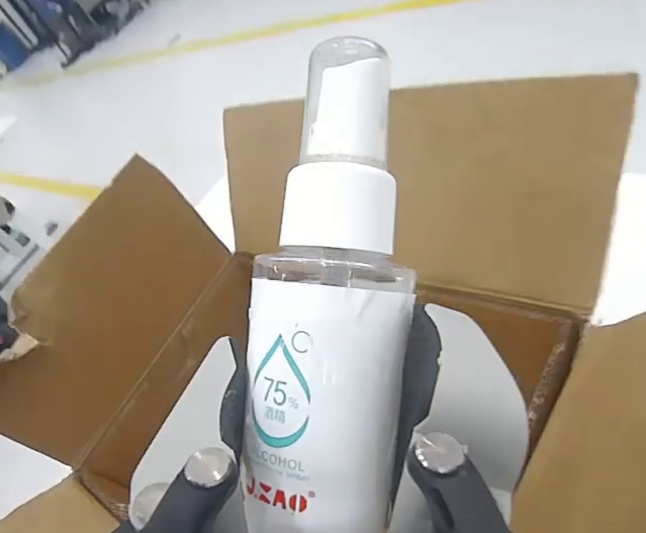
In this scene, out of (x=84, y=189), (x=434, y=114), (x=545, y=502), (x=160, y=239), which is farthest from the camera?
(x=84, y=189)

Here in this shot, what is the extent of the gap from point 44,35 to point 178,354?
5.67 metres

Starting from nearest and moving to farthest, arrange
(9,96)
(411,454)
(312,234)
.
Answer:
1. (411,454)
2. (312,234)
3. (9,96)

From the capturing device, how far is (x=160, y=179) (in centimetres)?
38.1

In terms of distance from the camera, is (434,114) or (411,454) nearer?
(411,454)

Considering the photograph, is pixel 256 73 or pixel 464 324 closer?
pixel 464 324

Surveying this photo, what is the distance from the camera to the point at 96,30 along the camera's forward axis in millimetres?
4684

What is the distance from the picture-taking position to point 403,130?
1.044 ft

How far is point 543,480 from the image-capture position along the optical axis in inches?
8.01

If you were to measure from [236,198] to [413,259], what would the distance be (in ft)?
0.60

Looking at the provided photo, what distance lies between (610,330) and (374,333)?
186 mm

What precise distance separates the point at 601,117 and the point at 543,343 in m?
0.13

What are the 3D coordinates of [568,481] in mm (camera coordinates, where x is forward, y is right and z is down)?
(190, 103, 91)

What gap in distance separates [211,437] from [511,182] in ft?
0.78

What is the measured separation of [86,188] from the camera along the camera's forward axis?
276.1 centimetres

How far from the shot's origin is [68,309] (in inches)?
13.54

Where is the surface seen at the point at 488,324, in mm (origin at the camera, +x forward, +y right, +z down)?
(308, 103, 38)

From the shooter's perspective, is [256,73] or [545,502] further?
[256,73]

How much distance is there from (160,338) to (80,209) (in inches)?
99.50

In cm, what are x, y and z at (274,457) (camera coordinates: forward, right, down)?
(10.3, -1.2, 4.3)

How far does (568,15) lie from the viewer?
1912 mm

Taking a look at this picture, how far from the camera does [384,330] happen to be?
0.11 m

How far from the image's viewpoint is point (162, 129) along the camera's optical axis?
9.287ft
